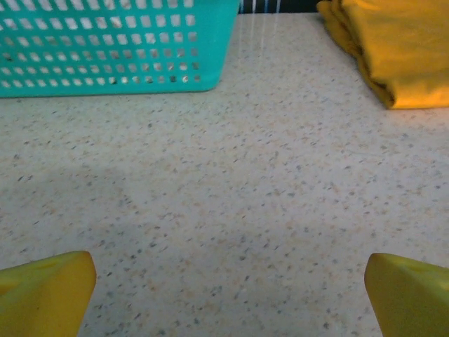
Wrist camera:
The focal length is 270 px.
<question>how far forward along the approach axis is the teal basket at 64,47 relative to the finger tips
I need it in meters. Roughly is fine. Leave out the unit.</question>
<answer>0.16</answer>
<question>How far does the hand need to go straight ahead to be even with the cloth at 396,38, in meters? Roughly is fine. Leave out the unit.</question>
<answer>0.25</answer>
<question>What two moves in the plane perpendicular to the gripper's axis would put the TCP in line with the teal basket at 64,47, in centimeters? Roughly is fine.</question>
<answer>left 13 and up 6</answer>
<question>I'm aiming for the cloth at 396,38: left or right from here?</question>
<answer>right</answer>
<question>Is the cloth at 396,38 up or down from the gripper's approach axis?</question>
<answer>up</answer>
